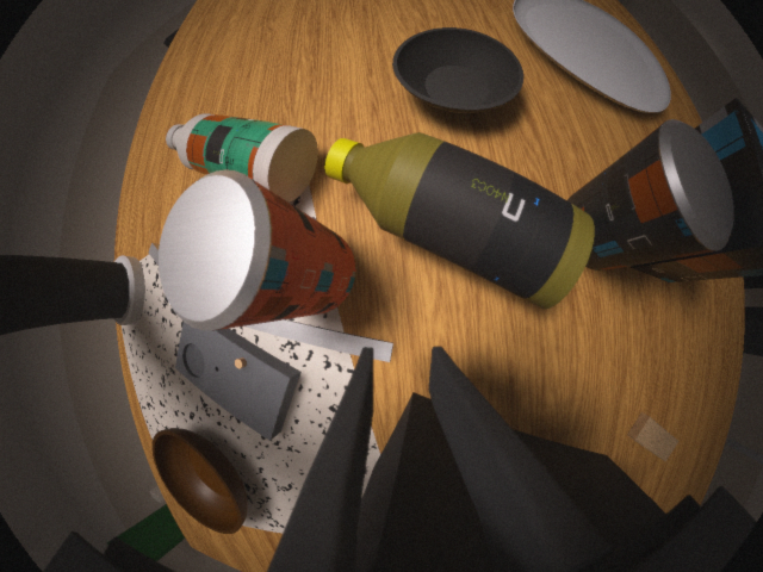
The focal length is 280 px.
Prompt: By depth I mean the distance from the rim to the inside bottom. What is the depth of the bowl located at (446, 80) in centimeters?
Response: 3cm

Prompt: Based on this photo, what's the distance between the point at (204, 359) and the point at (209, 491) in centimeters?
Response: 19cm

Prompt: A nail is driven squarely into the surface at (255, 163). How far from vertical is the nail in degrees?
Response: 27 deg

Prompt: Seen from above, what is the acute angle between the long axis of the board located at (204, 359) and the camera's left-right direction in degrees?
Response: 23 deg

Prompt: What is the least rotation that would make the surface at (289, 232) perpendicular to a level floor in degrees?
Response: 0 deg

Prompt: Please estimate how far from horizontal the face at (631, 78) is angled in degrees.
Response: 0 deg

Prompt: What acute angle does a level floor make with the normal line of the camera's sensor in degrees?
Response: 80 deg

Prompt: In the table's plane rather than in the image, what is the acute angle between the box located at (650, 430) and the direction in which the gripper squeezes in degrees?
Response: 33 deg

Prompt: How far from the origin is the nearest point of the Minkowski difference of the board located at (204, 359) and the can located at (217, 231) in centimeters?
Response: 5cm

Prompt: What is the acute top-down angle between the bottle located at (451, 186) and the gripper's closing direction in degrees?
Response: 26 deg

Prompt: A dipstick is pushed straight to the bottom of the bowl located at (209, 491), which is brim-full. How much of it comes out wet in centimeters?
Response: 4cm

